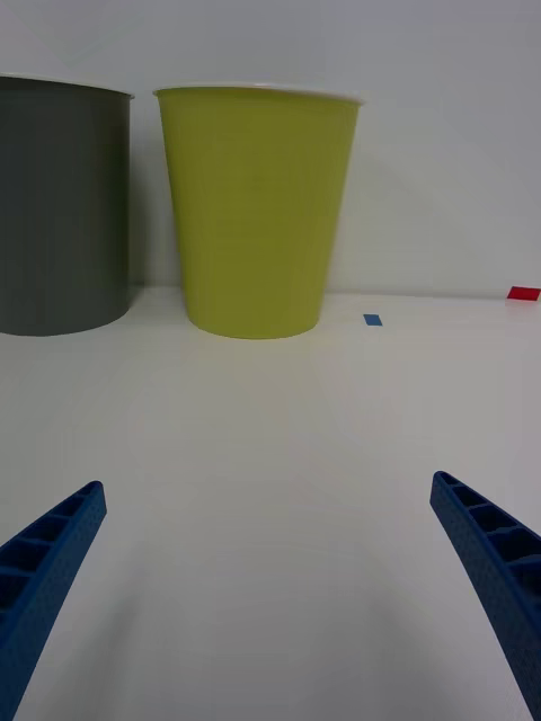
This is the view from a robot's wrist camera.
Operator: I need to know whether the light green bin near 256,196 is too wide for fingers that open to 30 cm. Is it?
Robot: no
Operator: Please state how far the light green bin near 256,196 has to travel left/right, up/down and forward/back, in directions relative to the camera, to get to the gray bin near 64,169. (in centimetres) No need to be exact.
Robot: 17 cm left / 2 cm up / 1 cm back
